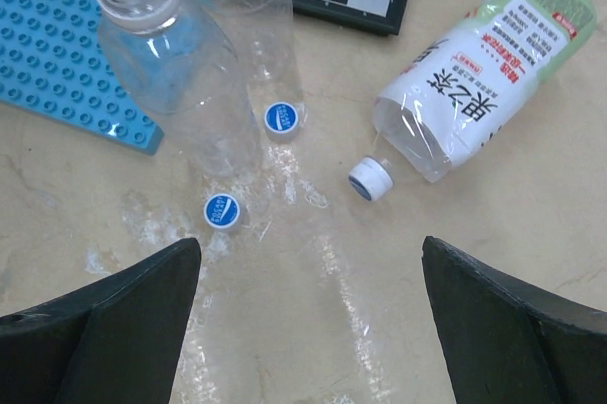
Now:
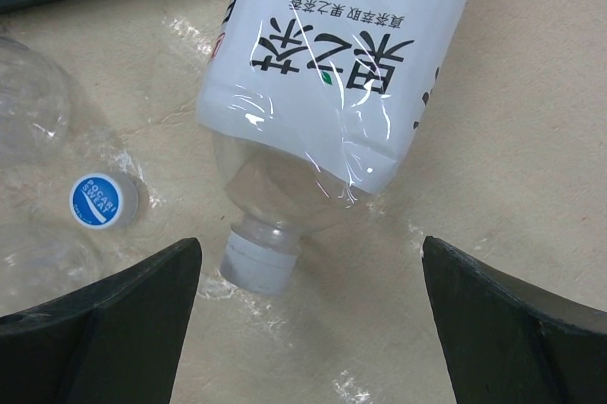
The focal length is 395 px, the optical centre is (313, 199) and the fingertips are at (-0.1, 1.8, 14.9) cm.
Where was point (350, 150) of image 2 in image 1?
[451, 139]
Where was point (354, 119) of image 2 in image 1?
[459, 126]
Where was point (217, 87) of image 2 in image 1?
[405, 83]
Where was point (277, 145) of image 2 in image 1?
[422, 120]
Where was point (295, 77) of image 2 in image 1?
[442, 96]
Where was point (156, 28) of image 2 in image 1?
[350, 53]
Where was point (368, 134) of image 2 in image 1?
[462, 136]
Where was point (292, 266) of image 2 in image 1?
[389, 187]
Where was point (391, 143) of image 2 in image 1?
[470, 145]
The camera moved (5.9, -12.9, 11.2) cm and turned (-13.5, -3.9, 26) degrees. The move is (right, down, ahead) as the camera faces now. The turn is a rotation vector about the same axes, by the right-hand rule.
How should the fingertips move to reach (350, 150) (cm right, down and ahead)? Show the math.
Same point in image 1: (451, 139)
Lens distortion: small
With the camera's turn undone = (451, 139) rotated by (13.5, 3.9, -26) degrees = (427, -31)
Parallax in y = -31 - 150 = -181 px
Pixels from centre = -31 - 199 = -230 px
Depth = (focal length * move down - pixels from centre * move ahead) / parallax = (395 * (-12.9) - (-230) * 11.2) / (-181) = (-5095.5 - (-2576)) / (-181) = -2519.5 / (-181) = 13.9 cm
Right of the camera = (x - centre x) * depth / focal length = (350 - 313) * 13.9 / 395 = 1.3 cm
Down from the camera = (y - centre y) * depth / focal length = (150 - 199) * 13.9 / 395 = -1.7 cm
Offset = (right, down, depth) - fingertips = (1.3, -1.7, 13.9) - (-0.1, 1.8, 14.9) = (1.4, -3.5, -1.0) cm
Would closing now pinch that exact spot? no
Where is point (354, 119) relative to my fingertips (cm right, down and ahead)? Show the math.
Same point in image 1: (459, 126)
Lens distortion: small
With the camera's turn undone = (459, 126) rotated by (13.5, 3.9, -26) degrees = (430, -50)
Parallax in y = -50 - 119 = -169 px
Pixels from centre = -50 - 199 = -249 px
Depth = (focal length * move down - pixels from centre * move ahead) / parallax = (395 * (-12.9) - (-249) * 11.2) / (-169) = (-5095.5 - (-2788.8)) / (-169) = -2306.7 / (-169) = 13.6 cm
Right of the camera = (x - centre x) * depth / focal length = (354 - 313) * 13.6 / 395 = 1.4 cm
Down from the camera = (y - centre y) * depth / focal length = (119 - 199) * 13.6 / 395 = -2.8 cm
Offset = (right, down, depth) - fingertips = (1.4, -2.8, 13.6) - (-0.1, 1.8, 14.9) = (1.5, -4.6, -1.3) cm
Would closing now pinch that exact spot? no
